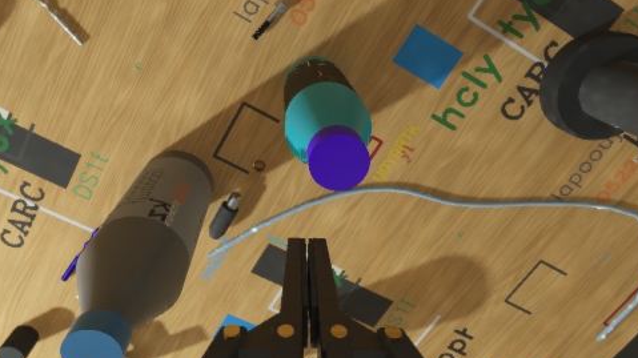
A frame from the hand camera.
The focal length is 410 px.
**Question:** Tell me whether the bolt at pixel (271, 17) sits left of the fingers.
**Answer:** Yep.

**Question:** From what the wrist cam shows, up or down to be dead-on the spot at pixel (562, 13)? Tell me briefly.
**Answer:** Go up.

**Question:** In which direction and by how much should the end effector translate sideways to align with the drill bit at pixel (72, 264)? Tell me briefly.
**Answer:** 0.212m left, more or less.

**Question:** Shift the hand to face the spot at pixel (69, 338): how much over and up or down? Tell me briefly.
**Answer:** Slide 0.112m left and 0.057m down.

